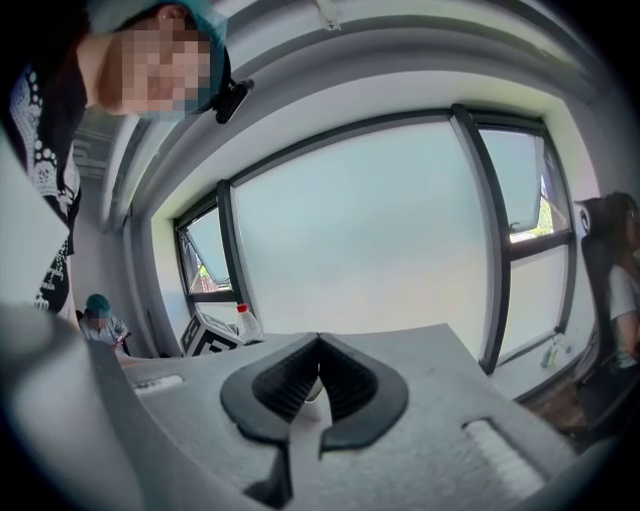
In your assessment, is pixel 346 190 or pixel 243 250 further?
pixel 243 250

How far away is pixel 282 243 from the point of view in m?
0.988

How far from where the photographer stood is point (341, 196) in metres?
0.840

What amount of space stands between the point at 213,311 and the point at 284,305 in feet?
2.646

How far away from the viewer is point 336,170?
83.3cm

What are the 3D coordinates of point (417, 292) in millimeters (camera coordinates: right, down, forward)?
(545, 209, 760)

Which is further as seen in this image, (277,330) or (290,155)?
(277,330)

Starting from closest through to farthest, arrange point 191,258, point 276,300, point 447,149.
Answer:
point 447,149, point 276,300, point 191,258

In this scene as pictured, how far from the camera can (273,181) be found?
3.178ft

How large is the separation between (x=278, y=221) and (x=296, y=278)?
15.73 inches

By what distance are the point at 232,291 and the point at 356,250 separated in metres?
0.927

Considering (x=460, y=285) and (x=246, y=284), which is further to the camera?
(x=246, y=284)

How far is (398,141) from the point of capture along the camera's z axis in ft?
2.304

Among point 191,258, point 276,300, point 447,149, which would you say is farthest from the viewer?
point 191,258

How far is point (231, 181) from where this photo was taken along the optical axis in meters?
0.998

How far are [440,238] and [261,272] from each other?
3.779 ft

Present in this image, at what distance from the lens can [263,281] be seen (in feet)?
3.511

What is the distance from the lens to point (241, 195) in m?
1.063

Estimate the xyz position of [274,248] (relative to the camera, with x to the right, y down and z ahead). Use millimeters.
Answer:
(-312, -48, 1013)

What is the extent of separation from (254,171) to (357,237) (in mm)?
824

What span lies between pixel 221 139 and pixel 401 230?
1108 mm

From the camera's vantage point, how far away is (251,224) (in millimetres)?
1053

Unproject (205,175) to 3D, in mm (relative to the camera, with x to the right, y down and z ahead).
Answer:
(-788, -549, 838)
